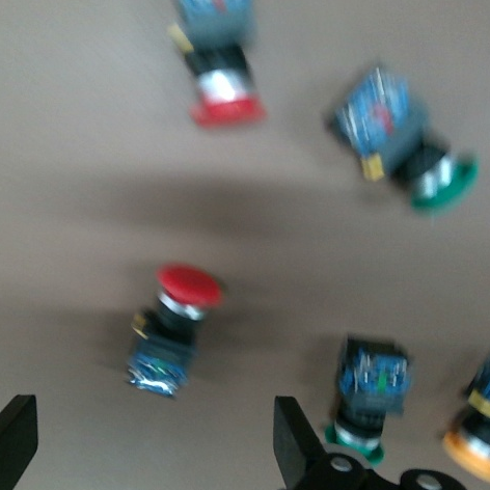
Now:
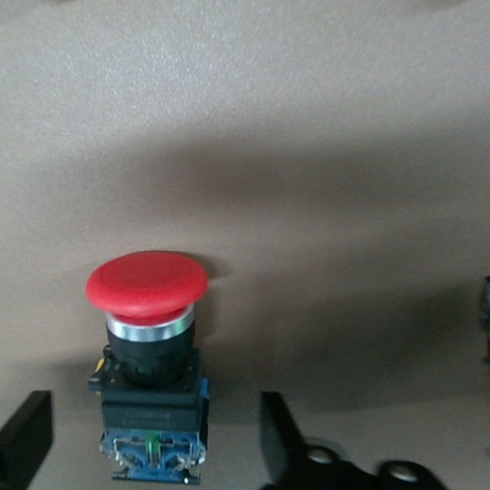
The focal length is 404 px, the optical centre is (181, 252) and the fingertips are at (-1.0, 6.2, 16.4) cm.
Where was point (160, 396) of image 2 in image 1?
[175, 344]
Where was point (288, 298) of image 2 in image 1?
[252, 308]
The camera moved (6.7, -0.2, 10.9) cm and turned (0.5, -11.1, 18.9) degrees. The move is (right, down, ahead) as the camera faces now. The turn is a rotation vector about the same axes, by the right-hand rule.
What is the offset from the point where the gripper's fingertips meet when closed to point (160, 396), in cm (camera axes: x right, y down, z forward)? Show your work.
Match in image 1: (175, 344)
Lens distortion: small
Without the rotation = (175, 344) rotated by (-0.5, 11.1, -18.9) degrees = (284, 334)
Parallax in x = 284 - 160 = 124 px
Pixels from centre = 284 - 181 = 103 px
Depth = (focal length * move right - pixels from centre * move ahead) / parallax = (404 * 6.7 - 103 * 10.9) / 124 = (2706.8 - 1122.7) / 124 = 1584.1 / 124 = 12.8 cm
Right of the camera = (x - centre x) * depth / focal length = (160 - 181) * 12.8 / 404 = -0.7 cm
Down from the camera = (y - centre y) * depth / focal length = (396 - 252) * 12.8 / 404 = 4.6 cm
From the fingertips = (right, down, depth) - fingertips = (-0.7, 4.6, 12.8) - (-1.0, 6.2, 16.4) = (0.3, -1.6, -3.6) cm
Between the fingers? no
